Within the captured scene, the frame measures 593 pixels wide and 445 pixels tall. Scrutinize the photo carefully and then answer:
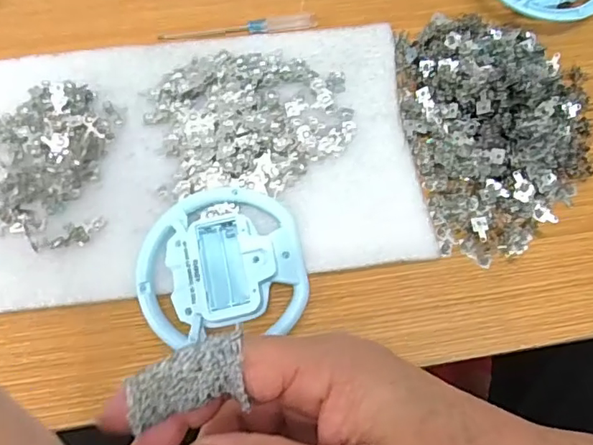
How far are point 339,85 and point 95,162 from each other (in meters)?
0.17

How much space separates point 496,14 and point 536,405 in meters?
0.31

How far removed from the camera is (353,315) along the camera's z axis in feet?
1.08

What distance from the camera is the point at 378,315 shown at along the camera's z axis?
1.079 ft

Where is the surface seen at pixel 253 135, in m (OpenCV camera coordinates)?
(-0.028, -0.060, 0.364)

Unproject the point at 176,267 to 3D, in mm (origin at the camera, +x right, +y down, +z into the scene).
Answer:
(-69, 26, 325)

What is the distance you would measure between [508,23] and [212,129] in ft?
0.80

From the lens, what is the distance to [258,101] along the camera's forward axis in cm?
37.6

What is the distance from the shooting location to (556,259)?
335 millimetres

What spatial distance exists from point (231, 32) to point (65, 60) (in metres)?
0.12

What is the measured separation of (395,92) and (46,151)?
0.24m

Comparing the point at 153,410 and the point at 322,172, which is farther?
the point at 322,172

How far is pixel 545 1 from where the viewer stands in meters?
0.39

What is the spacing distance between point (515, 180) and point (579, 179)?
1.93 inches

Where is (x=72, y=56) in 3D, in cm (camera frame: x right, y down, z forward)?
(-16.1, -12.2, 40.1)

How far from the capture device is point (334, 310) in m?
0.33

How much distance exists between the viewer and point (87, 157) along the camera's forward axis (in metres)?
0.37

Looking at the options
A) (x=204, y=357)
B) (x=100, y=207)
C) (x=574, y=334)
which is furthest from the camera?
(x=100, y=207)

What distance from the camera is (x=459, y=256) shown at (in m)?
0.34

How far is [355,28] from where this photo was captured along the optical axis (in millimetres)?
394

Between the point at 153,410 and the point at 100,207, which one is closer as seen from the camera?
the point at 153,410

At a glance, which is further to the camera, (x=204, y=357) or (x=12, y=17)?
(x=12, y=17)

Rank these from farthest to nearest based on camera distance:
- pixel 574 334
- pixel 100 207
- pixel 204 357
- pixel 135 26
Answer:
pixel 135 26 > pixel 100 207 > pixel 574 334 > pixel 204 357
